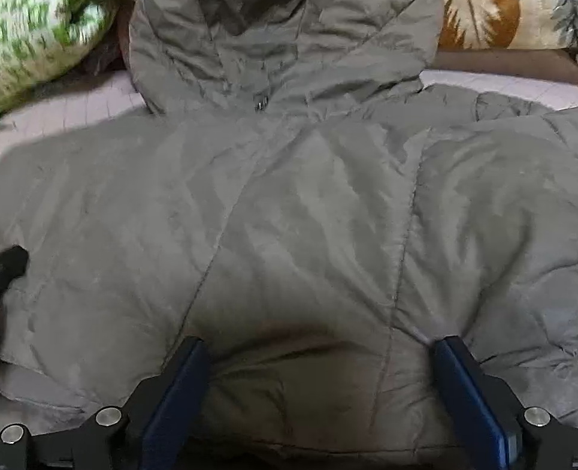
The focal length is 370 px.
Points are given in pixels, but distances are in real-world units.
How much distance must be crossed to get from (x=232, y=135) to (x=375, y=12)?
6.22 inches

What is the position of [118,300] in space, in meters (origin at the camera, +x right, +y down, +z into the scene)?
(-0.067, 0.025, 0.131)

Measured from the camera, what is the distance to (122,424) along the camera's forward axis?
0.071 metres

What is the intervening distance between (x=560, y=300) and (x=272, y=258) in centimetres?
9.9

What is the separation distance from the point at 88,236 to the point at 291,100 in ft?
0.523

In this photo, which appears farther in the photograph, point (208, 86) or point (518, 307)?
point (208, 86)

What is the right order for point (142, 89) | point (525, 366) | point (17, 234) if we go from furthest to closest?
1. point (142, 89)
2. point (17, 234)
3. point (525, 366)

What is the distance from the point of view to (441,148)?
13.9 centimetres

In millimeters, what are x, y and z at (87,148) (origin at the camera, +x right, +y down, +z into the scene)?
(-122, -52, 195)

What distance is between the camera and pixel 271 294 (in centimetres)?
12.3

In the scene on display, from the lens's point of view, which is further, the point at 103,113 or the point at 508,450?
the point at 103,113

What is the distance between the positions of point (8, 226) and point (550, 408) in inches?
10.40

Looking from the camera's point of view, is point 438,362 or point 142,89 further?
point 142,89

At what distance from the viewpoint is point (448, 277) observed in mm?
113

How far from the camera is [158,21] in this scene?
0.835ft

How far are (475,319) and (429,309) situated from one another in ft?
0.051

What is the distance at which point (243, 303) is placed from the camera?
0.402ft

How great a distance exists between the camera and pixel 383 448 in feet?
0.298

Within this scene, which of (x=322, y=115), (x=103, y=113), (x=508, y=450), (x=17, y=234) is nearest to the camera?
(x=508, y=450)

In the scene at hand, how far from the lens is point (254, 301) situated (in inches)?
4.81

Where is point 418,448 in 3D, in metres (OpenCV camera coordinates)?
(0.036, 0.062, 0.089)

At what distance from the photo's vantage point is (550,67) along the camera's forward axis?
0.297 metres

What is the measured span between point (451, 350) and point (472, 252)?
0.037 metres
